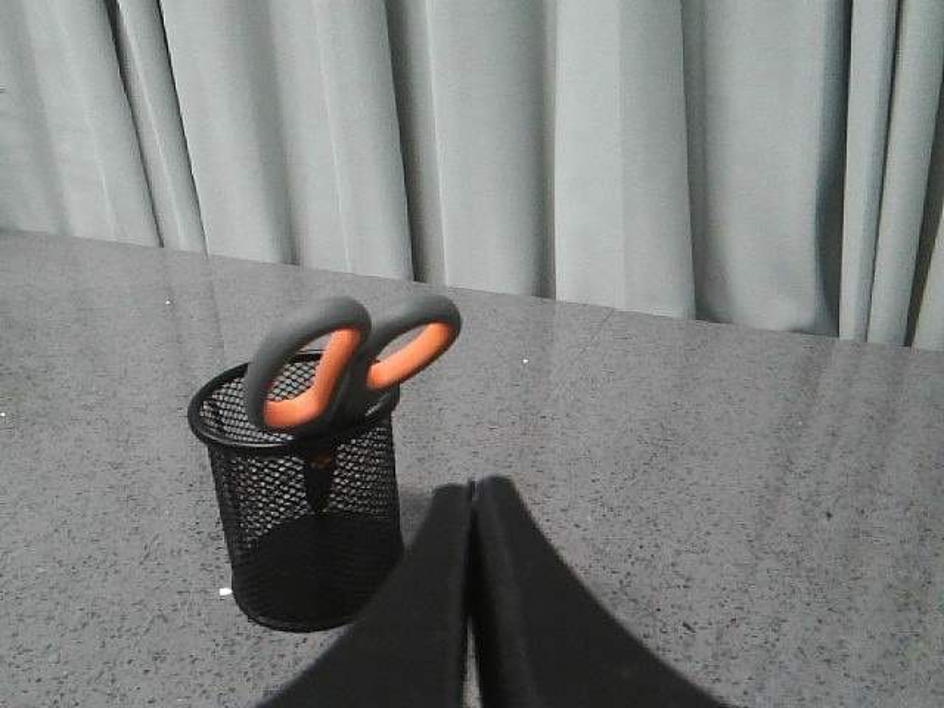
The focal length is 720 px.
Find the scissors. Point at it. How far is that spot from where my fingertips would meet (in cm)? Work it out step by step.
Where the fingertips would meet: at (482, 534), depth ≈ 11.7 cm
Scissors: at (351, 379), depth ≈ 26.1 cm
Ahead = object depth − fingertip depth = 26.1 − 11.7 = 14.4 cm
Right of the fingertips ≈ -4.6 cm
Down from the fingertips ≈ -1.7 cm
Distance = √(ahead² + right² + down²) = √(14.4² + (-4.6)² + (-1.7)²) = 15.2 cm
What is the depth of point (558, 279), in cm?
70.3
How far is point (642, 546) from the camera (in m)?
0.358
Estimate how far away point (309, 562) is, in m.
0.301
